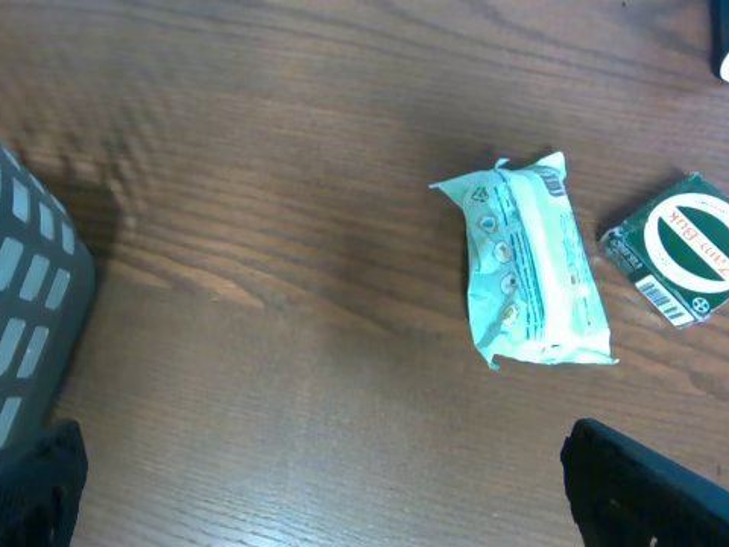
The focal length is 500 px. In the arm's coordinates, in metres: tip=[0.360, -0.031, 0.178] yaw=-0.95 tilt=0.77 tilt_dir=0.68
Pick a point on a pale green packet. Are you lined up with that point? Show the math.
Pale green packet: at (538, 321)
Spot straight below the gripper: (339, 439)
Gap right in the picture ≈ 0.102 m
Gap up in the picture ≈ 0.058 m
Picture right, in the arm's axes = (cos(yaw), sin(yaw)) = (cos(-0.95), sin(-0.95)) = (0.582, -0.813)
Picture up, in the arm's axes = (-sin(yaw), cos(yaw)) = (0.813, 0.582)
Move = gap right × picture right + gap up × picture up = 0.102 × (0.582, -0.813) + 0.058 × (0.813, 0.582) = (0.107, -0.049) m
Goal = tip + move = (0.360, -0.031) + (0.107, -0.049) = (0.467, -0.080) m
Length of the move = √(0.107² + (-0.049)²) = 0.118 m
Lined up (within 0.02 m)? 0.118 ≥ 0.02, so no
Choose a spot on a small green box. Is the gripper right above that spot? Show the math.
Small green box: at (687, 248)
Spot straight below the gripper: (339, 439)
Gap right in the picture ≈ 0.187 m
Gap up in the picture ≈ 0.098 m
Picture right, in the arm's axes = (cos(yaw), sin(yaw)) = (cos(-0.95), sin(-0.95)) = (0.582, -0.813)
Picture up, in the arm's axes = (-sin(yaw), cos(yaw)) = (0.813, 0.582)
Move = gap right × picture right + gap up × picture up = 0.187 × (0.582, -0.813) + 0.098 × (0.813, 0.582) = (0.189, -0.095) m
Goal = tip + move = (0.360, -0.031) + (0.189, -0.095) = (0.549, -0.126) m
Length of the move = √(0.189² + (-0.095)²) = 0.212 m
Lined up (within 0.02 m)? 0.212 ≥ 0.02, so no
